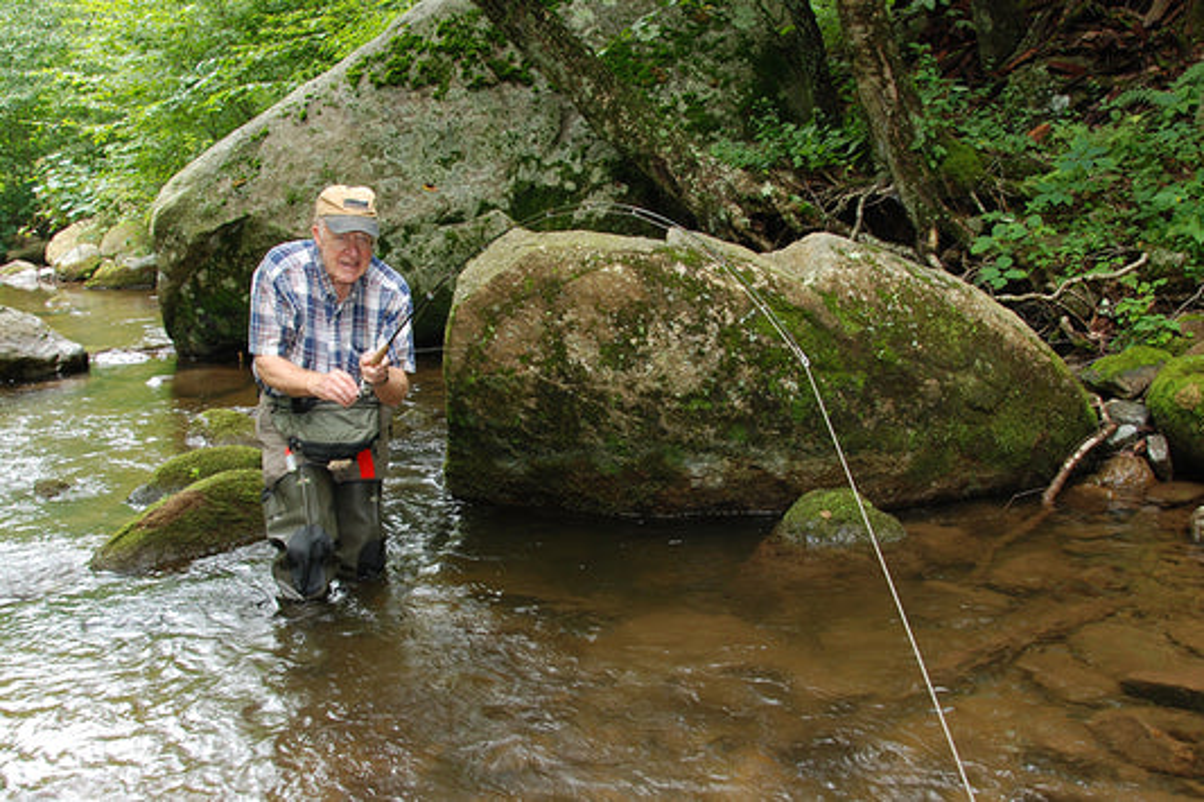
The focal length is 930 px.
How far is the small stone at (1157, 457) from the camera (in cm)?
582.0
